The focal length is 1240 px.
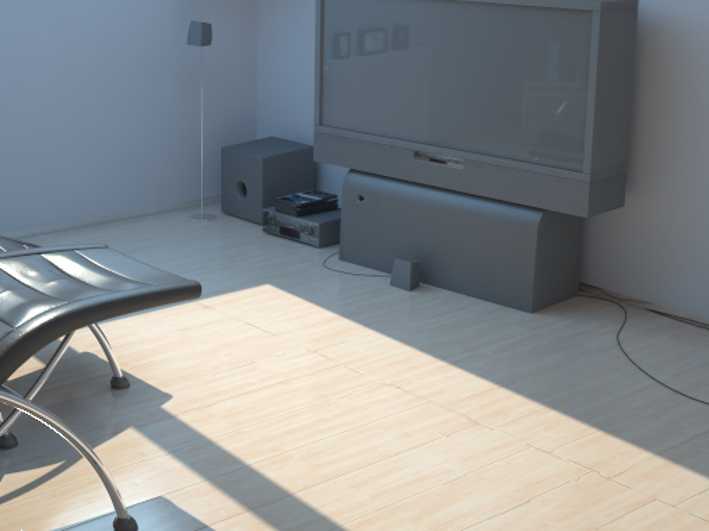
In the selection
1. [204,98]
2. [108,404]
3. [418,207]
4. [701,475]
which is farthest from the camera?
[204,98]

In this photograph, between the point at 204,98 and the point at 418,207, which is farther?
the point at 204,98

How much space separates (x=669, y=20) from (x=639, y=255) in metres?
1.10

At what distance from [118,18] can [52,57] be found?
18.7 inches

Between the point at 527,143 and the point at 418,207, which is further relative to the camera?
the point at 418,207

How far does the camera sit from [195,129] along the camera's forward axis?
754cm

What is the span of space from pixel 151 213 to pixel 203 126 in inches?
24.8

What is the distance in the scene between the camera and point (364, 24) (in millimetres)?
6236

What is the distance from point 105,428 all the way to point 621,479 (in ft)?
5.88

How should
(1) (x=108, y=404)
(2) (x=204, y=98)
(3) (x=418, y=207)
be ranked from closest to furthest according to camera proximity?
(1) (x=108, y=404)
(3) (x=418, y=207)
(2) (x=204, y=98)

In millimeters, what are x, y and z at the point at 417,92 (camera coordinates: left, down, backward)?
(-309, -851, -6097)

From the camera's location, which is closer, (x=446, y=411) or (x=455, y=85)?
(x=446, y=411)

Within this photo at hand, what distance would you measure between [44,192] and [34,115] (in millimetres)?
449

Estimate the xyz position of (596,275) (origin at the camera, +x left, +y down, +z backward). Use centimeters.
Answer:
(-117, 5, -612)

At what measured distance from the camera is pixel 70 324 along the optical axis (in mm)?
3509

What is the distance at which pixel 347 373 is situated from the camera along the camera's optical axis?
5.05m

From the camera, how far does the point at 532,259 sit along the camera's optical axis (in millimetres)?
5783

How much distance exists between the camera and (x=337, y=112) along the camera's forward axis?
21.3 ft

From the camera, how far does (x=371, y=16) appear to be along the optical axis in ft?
20.3

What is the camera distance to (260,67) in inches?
304

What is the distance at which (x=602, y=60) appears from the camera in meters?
5.41

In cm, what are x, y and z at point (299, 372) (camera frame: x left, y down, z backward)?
(22, 43, -505)

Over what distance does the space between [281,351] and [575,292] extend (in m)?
1.62
